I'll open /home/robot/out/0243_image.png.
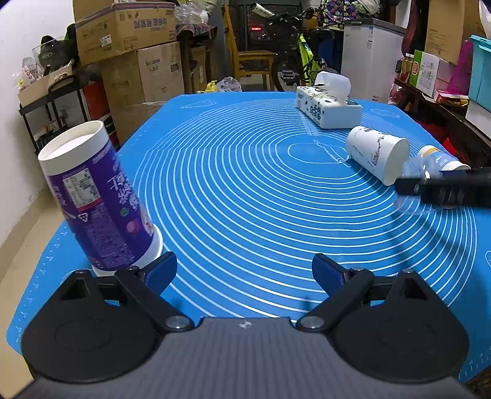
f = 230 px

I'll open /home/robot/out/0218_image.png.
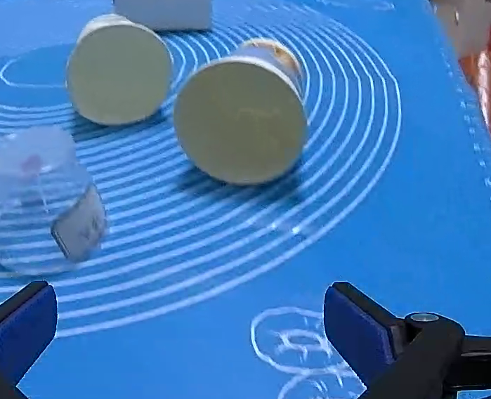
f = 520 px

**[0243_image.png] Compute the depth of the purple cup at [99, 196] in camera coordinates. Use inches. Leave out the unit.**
5.1

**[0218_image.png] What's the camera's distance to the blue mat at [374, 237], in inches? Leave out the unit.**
10.1

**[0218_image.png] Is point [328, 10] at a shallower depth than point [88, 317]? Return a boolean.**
false

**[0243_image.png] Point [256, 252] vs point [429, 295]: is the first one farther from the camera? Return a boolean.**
true

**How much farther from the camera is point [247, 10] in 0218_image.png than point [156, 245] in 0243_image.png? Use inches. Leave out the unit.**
12.9

